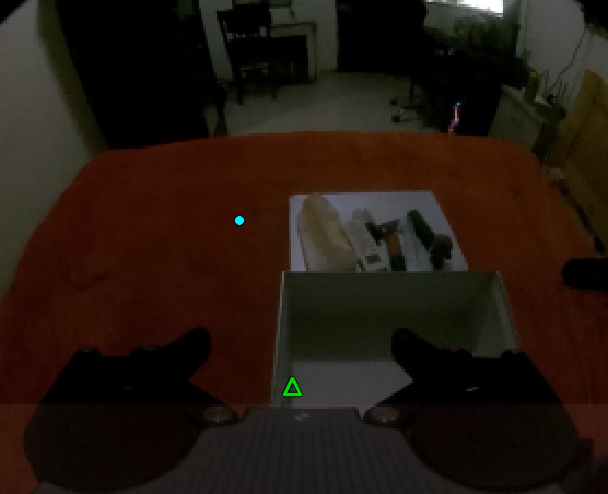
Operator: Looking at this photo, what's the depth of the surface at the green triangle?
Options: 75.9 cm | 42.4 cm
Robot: 42.4 cm
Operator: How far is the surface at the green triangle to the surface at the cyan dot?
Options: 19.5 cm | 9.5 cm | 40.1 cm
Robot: 40.1 cm
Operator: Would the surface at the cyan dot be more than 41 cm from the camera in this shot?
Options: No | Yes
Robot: Yes
